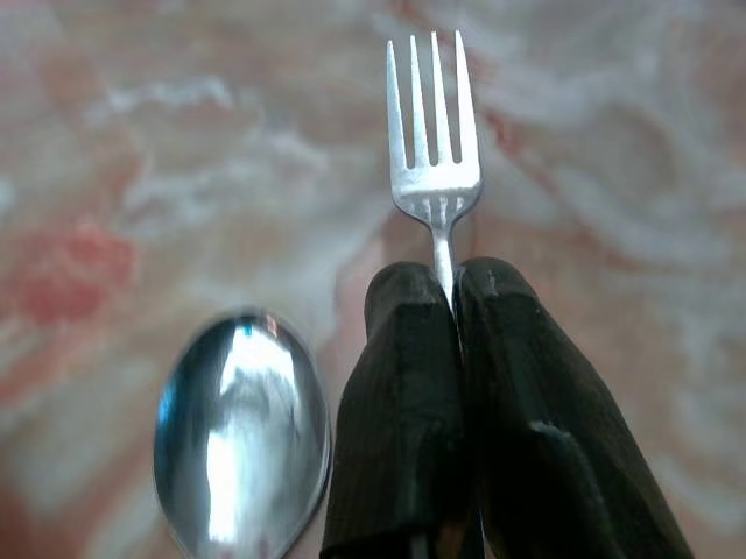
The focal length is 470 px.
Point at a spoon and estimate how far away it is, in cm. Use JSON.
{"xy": [241, 427], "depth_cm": 10.6}
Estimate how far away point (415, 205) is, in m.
0.129
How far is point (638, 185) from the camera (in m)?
0.181
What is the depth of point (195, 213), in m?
0.168
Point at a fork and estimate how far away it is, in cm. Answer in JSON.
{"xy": [436, 192], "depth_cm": 12.9}
